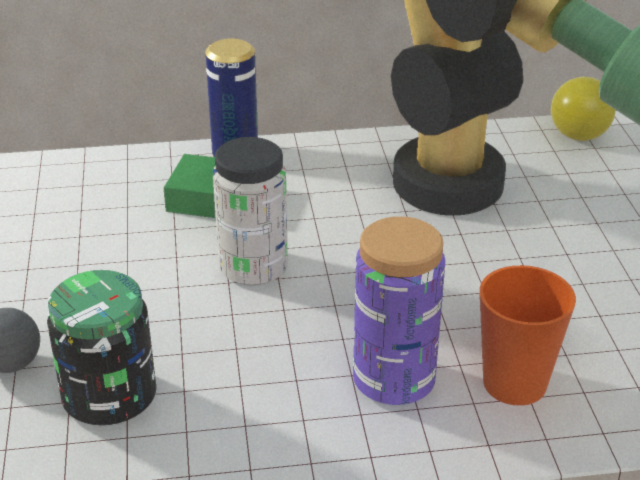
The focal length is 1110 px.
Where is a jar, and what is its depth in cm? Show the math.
Pixel: (101, 347)
Edges: (91, 270), (110, 424)
Apparent size = sqrt((110 - 91)**2 + (424 - 270)**2) = 155 px
True size ~ 12.7 cm
Depth = focal length * true size / apparent size = 1110 * 12.7 / 155 = 90.9 cm
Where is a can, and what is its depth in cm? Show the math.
Pixel: (231, 91)
Edges: (208, 98), (256, 95)
Apparent size = sqrt((256 - 208)**2 + (98 - 95)**2) = 48 px
True size ~ 5.2 cm
Depth = focal length * true size / apparent size = 1110 * 5.2 / 48 = 120.2 cm
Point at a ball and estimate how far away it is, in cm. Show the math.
Pixel: (581, 109)
Edges: (567, 82), (595, 137)
Apparent size = sqrt((595 - 567)**2 + (137 - 82)**2) = 62 px
True size ~ 7.0 cm
Depth = focal length * true size / apparent size = 1110 * 7.0 / 62 = 125.3 cm
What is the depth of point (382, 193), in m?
1.20
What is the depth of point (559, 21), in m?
0.93
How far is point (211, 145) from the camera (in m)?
1.25
